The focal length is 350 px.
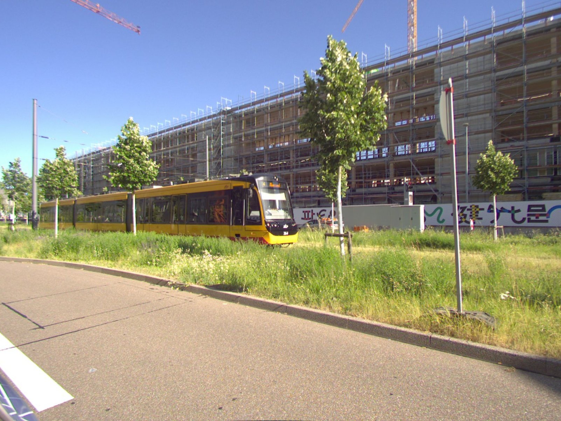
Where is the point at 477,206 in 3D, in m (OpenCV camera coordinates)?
(17.55, -0.37, 31.48)

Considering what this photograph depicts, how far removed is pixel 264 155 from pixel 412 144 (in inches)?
970

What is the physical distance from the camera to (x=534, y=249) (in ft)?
50.1

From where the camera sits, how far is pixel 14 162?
27.4 m

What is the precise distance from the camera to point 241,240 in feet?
50.8

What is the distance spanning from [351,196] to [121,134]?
115 ft

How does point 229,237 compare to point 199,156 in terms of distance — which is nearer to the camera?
point 229,237

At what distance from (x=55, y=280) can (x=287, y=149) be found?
4772cm

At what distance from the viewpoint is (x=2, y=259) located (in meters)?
11.5

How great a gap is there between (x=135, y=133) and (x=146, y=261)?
23.2ft

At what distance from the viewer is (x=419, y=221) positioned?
78.0ft

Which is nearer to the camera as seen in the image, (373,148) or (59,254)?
(373,148)

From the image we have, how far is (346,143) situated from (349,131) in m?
0.36

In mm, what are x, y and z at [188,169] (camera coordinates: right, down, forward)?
(-19077, -8242, 72353)

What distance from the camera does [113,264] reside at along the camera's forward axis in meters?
10.1

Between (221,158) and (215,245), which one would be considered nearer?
(215,245)

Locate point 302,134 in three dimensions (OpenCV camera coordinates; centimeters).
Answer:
(55, -185, 870)

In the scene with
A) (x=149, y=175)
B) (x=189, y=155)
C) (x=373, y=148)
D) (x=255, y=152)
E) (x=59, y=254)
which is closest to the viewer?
(x=373, y=148)

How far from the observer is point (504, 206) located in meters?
30.1

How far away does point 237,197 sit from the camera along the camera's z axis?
50.1 feet

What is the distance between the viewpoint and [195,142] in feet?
223

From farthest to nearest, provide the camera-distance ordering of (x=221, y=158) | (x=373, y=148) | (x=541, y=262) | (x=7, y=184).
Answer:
(x=221, y=158), (x=7, y=184), (x=541, y=262), (x=373, y=148)

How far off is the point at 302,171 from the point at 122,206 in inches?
1222
